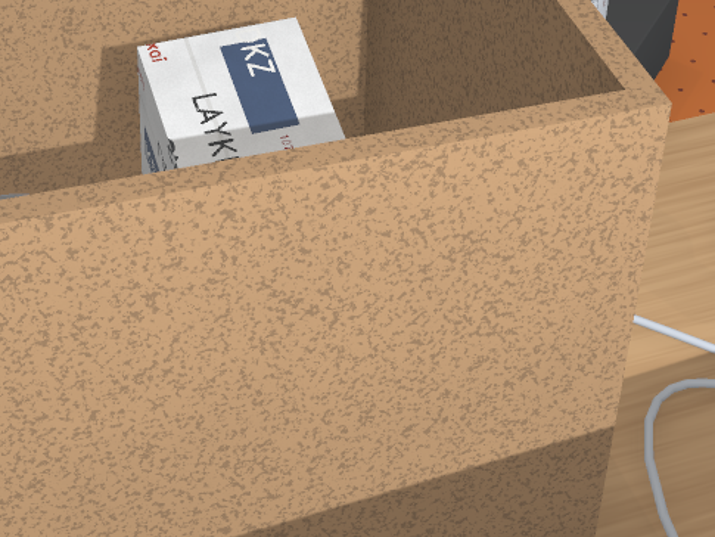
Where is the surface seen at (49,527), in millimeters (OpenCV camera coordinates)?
(-99, 83, 542)

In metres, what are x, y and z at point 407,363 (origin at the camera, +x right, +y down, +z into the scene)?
(0.016, 0.031, 0.546)

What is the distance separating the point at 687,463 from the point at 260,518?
211 mm

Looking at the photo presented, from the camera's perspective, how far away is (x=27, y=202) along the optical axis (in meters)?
0.47

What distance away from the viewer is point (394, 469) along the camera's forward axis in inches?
22.76

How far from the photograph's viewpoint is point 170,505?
554 millimetres

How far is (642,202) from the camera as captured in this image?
533 millimetres

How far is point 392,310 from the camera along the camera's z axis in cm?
52.9

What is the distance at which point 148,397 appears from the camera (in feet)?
1.70

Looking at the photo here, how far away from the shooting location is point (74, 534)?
0.55 m

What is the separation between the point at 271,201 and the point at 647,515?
0.869 ft

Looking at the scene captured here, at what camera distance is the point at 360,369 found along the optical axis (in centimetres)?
54.1

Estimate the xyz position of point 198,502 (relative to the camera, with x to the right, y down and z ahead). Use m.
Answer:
(-0.053, 0.077, 0.557)

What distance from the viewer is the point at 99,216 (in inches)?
18.46
